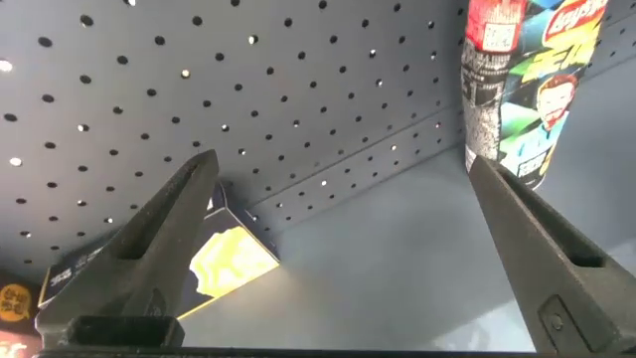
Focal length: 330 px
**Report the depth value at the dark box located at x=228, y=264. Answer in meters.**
0.269

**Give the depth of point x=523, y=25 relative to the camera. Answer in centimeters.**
16.7

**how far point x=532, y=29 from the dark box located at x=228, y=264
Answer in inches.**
10.1

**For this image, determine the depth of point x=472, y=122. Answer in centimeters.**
23.7

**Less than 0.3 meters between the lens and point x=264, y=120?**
yep

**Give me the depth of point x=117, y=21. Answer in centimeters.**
15.1

